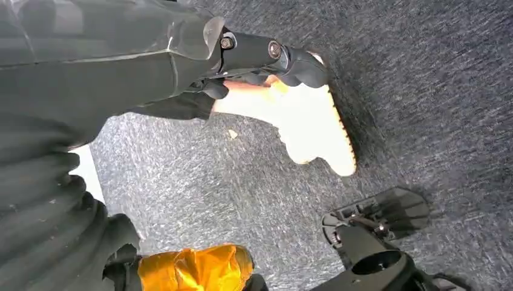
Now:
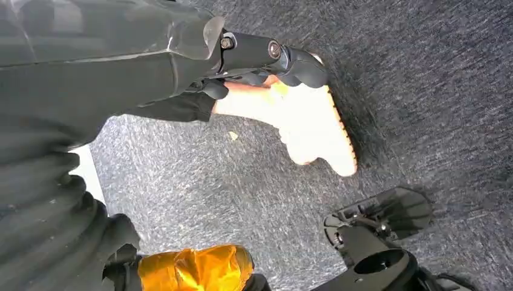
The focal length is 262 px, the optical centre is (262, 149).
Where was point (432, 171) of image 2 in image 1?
[431, 172]
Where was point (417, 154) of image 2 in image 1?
[416, 154]
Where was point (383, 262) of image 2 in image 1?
[381, 263]
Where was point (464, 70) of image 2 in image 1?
[464, 71]
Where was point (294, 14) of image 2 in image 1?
[295, 12]
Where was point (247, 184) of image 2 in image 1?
[246, 182]
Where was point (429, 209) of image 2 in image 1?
[427, 209]
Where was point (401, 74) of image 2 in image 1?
[402, 74]
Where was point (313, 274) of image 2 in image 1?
[311, 272]
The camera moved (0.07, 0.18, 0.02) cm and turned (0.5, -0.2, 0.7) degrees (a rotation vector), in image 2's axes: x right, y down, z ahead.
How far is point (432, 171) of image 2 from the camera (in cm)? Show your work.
Same point in image 1: (431, 172)
Lens distortion: small
Without the rotation = (431, 172) rotated by (-0.5, 0.2, -0.7) degrees = (433, 172)
Parallax in x = 433 - 432 = 1 px, too small to triangulate
Estimated depth ≈ 52.5 cm
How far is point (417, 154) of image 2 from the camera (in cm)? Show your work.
Same point in image 1: (416, 154)
Lens distortion: small
Without the rotation = (416, 154) rotated by (-0.5, 0.2, -0.7) degrees = (417, 154)
Parallax in x = 417 - 417 = 0 px, too small to triangulate
Estimated depth ≈ 53.7 cm
